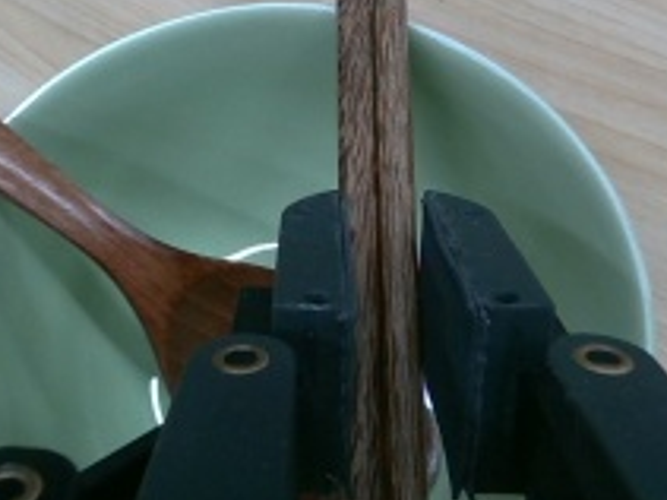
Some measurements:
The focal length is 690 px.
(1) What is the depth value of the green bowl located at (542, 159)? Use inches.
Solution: roughly 5 inches
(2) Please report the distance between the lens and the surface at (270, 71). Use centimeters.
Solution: roughly 14 centimeters
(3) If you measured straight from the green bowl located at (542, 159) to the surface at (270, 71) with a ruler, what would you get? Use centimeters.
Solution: roughly 6 centimeters
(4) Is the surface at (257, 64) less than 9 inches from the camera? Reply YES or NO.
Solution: YES
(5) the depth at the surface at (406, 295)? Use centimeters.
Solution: roughly 9 centimeters
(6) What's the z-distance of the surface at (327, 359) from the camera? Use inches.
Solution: roughly 3 inches
